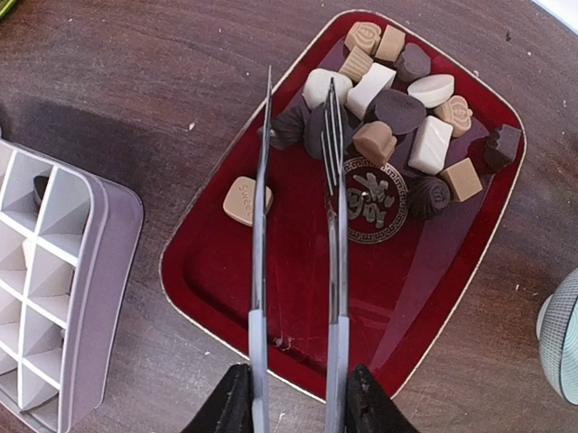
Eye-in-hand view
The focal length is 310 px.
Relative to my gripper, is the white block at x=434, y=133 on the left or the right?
right

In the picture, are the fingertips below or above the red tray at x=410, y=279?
below

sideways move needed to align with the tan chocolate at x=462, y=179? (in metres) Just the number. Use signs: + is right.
0.105

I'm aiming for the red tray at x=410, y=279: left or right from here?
right

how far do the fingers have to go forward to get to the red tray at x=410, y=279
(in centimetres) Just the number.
9.1

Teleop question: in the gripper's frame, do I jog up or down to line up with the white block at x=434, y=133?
up

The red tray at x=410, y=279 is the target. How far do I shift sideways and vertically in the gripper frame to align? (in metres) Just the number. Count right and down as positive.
[0.074, 0.026]

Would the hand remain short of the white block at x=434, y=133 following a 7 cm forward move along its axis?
yes

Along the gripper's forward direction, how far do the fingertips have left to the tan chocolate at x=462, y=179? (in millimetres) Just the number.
105

